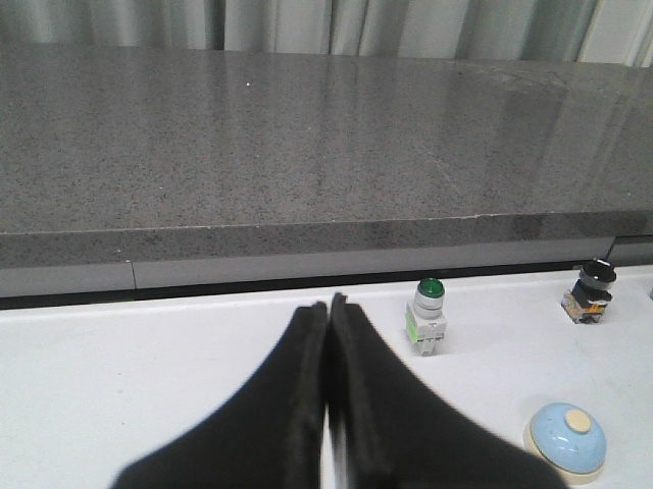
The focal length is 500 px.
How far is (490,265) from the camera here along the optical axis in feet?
2.058

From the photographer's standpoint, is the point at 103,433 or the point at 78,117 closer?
the point at 103,433

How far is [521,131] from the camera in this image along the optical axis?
2.555ft

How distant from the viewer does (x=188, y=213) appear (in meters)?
0.513

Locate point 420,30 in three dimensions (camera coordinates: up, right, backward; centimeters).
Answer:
(42.5, 20.7, -111.4)

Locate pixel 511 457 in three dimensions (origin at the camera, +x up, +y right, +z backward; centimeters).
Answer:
(-2.9, 2.3, -6.2)

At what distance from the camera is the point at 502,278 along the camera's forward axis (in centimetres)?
62.2

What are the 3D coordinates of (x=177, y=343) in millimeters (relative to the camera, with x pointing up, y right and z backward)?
(-119, -147, -491)

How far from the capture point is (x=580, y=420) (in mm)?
410

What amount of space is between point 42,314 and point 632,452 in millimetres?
565

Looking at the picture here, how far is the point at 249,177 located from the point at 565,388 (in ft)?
1.307

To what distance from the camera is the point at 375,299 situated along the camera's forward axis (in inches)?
22.51

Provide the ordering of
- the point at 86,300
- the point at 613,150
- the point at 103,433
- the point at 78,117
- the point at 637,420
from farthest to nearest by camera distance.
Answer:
1. the point at 613,150
2. the point at 78,117
3. the point at 86,300
4. the point at 637,420
5. the point at 103,433

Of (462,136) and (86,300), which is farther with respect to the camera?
(462,136)

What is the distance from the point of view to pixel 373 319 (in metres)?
0.544

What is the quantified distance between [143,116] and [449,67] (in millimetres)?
641

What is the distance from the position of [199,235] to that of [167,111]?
30.7 centimetres

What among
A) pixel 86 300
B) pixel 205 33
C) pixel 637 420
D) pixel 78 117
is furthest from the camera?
pixel 205 33

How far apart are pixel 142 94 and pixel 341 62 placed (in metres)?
0.414

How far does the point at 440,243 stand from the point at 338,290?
12.8 centimetres

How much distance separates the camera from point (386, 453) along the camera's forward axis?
6.1cm

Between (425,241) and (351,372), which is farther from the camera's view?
(425,241)

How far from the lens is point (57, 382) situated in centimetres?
44.3
